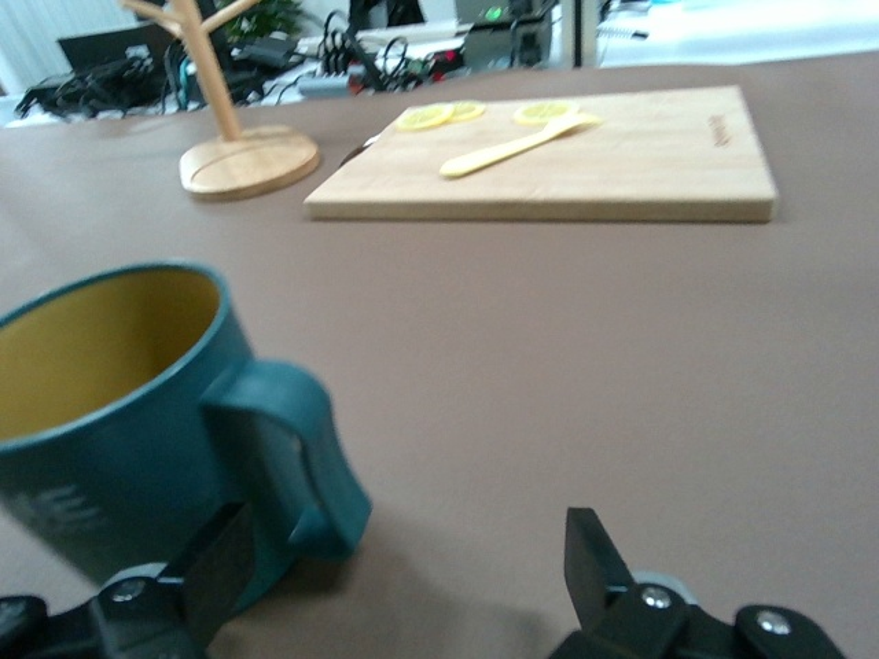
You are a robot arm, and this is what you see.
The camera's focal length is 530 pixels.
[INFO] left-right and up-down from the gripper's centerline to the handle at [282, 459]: 35 mm left / 29 mm up.
